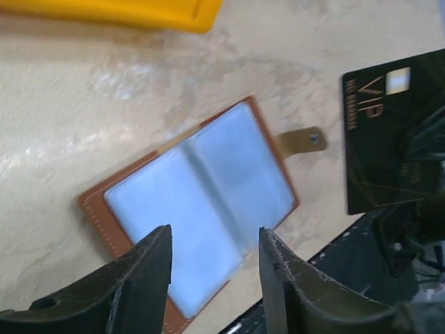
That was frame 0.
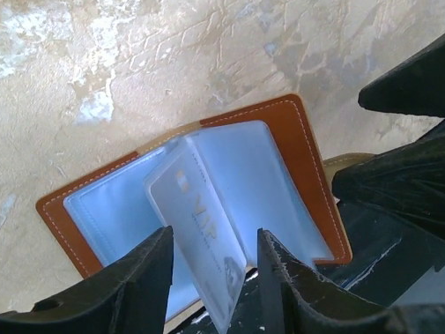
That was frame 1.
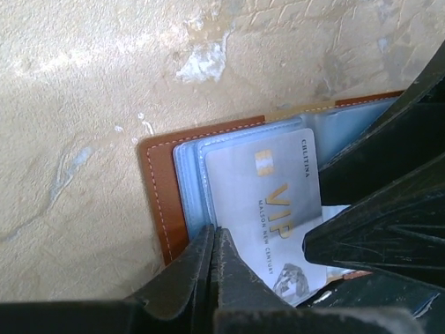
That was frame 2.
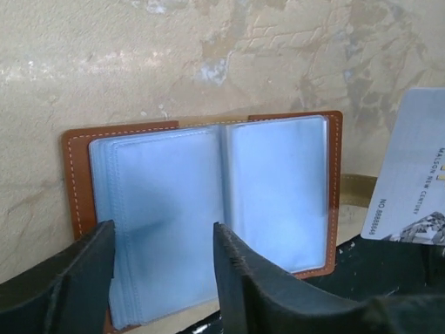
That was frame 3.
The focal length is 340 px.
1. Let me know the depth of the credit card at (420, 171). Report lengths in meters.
0.155 m
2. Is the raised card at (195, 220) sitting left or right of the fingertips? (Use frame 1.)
Left
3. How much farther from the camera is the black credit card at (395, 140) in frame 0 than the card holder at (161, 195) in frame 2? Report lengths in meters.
0.029 m
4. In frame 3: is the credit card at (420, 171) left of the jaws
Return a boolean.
False
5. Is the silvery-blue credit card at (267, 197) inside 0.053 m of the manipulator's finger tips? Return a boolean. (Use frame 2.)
True
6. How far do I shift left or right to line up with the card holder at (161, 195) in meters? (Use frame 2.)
Left by 0.021 m
